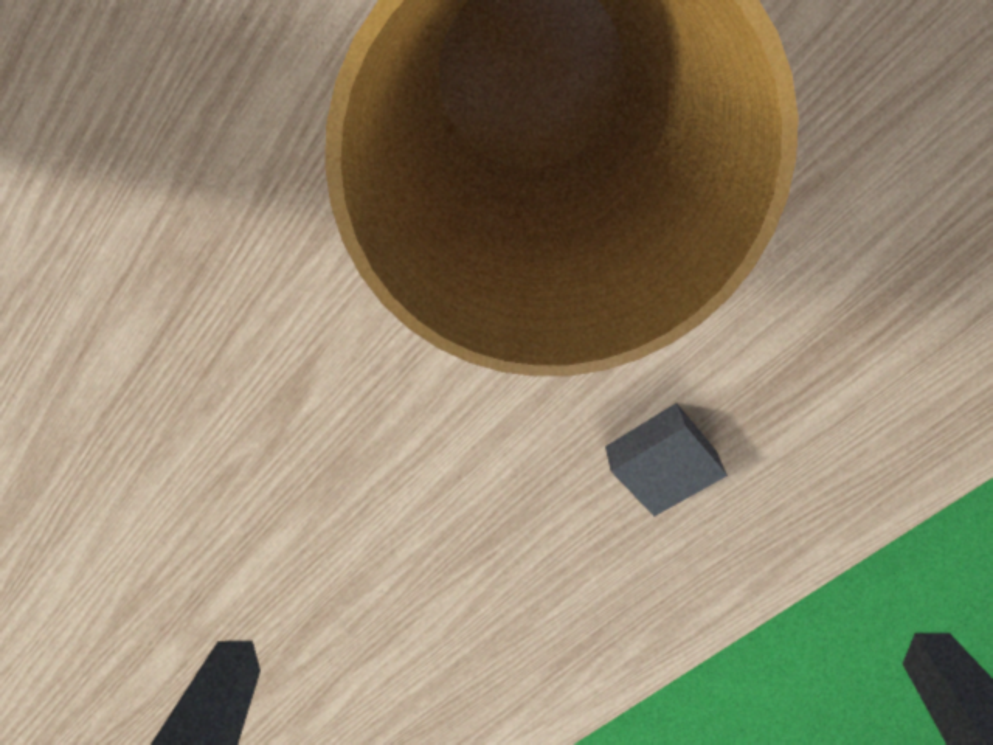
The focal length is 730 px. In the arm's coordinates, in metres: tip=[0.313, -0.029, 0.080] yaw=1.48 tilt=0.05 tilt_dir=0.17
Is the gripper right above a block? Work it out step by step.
Block: pixel (664, 460)
Going straight down, the gripper lands at: (523, 216)
Error right in the picture ≈ 0.060 m
Error up in the picture ≈ -0.112 m
Picture right, in the arm's axes = (cos(yaw), sin(yaw)) = (cos(1.48), sin(1.48)) = (0.091, 0.996)
Picture up, in the arm's axes = (-sin(yaw), cos(yaw)) = (-0.996, 0.091)
Move = error right × picture right + error up × picture up = 0.060 × (0.091, 0.996) + (-0.112) × (-0.996, 0.091) = (0.117, 0.050) m
New position = tip + move = (0.313, -0.029) + (0.117, 0.050) = (0.430, 0.021) m
Distance to move = √(0.117² + 0.050²) = 0.127 m
Lined up (within 0.02 m)? 0.127 ≥ 0.02, so no
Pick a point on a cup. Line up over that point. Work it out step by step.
Cup: pixel (559, 171)
Going straight down, the gripper lands at: (523, 216)
Error right in the picture ≈ 0.014 m
Error up in the picture ≈ 0.005 m
Picture right, in the arm's axes = (cos(yaw), sin(yaw)) = (cos(1.48), sin(1.48)) = (0.091, 0.996)
Picture up, in the arm's axes = (-sin(yaw), cos(yaw)) = (-0.996, 0.091)
Move = error right × picture right + error up × picture up = 0.014 × (0.091, 0.996) + 0.005 × (-0.996, 0.091) = (-0.004, 0.014) m
New position = tip + move = (0.313, -0.029) + (-0.004, 0.014) = (0.309, -0.015) m
Distance to move = √((-0.004)² + 0.014²) = 0.015 m
Lined up before the move (within 0.02 m)? 0.015 < 0.02, so yes
